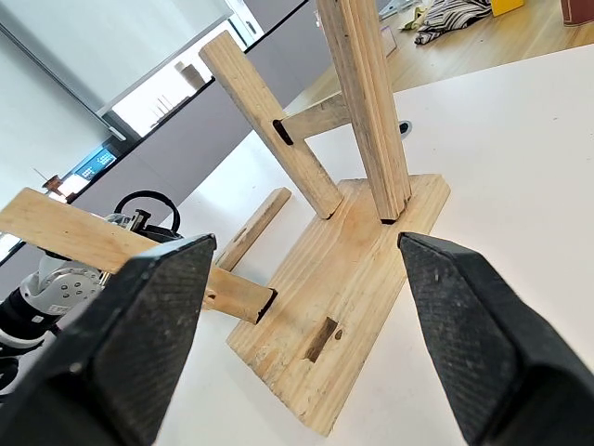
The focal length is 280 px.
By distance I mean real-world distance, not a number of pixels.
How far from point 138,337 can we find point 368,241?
0.217 m

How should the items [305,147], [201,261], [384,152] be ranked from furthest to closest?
[305,147], [384,152], [201,261]

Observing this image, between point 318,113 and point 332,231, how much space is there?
0.393 feet

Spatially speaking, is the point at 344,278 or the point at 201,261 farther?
the point at 344,278

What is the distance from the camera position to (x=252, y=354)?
24.8cm

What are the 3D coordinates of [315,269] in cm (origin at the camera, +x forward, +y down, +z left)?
(27.4, 3.7, -1.3)

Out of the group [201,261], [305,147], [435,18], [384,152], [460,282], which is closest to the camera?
[460,282]

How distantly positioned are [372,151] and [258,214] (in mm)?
285

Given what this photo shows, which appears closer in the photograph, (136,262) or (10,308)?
(136,262)

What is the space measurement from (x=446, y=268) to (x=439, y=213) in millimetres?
210

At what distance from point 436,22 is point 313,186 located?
56.1cm

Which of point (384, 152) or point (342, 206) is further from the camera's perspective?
point (342, 206)

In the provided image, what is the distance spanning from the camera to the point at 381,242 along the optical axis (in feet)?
0.797

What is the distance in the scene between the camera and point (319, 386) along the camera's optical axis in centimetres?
18.9

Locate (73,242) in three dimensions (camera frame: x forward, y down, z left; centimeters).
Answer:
(19.5, 0.7, 15.8)

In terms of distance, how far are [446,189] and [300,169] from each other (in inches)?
5.44

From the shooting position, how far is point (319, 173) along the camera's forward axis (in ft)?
0.956

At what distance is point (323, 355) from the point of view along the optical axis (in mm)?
204

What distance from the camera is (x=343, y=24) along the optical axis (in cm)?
15.4

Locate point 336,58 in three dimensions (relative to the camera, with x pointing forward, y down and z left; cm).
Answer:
(17.1, -10.5, -2.1)

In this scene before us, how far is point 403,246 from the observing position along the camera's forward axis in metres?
0.101

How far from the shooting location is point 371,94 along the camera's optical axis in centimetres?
17.9

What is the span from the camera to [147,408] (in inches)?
2.50
